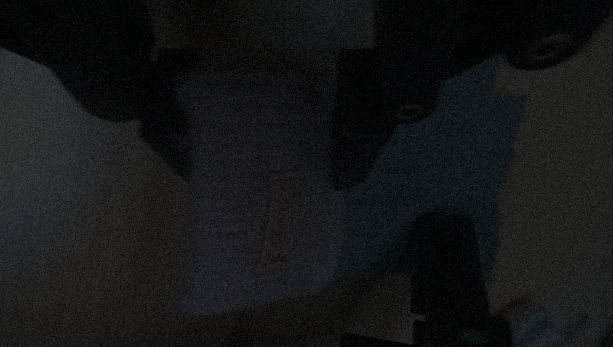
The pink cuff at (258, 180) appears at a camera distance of 8.9 cm.
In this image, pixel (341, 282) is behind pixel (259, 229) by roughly 6.8 cm.
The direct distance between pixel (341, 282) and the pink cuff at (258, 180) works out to 9.6 cm.
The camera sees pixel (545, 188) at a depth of 20.8 cm.
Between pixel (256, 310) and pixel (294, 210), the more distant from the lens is pixel (256, 310).
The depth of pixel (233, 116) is 8.1 cm.
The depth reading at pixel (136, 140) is 10.4 cm.
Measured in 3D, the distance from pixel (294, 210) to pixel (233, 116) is 3.4 cm.
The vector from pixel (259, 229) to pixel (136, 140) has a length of 5.2 cm.
